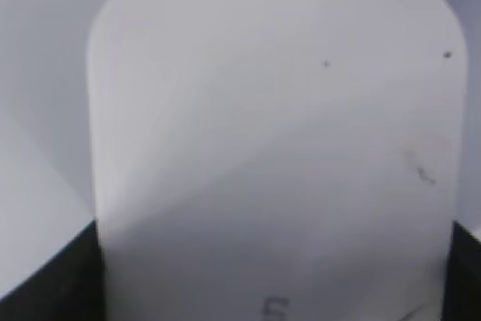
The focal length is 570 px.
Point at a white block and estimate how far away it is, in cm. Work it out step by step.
Pixel: (275, 184)
Endpoints: (95, 197), (454, 197)
Apparent span = 454 - 95 = 359 px
Actual span ≈ 6.2 cm
Depth = focal length * actual span / apparent span = 570 * 6.2 / 359 = 9.8 cm
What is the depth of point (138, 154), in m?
0.097
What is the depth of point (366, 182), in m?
0.096
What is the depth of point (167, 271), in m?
0.100
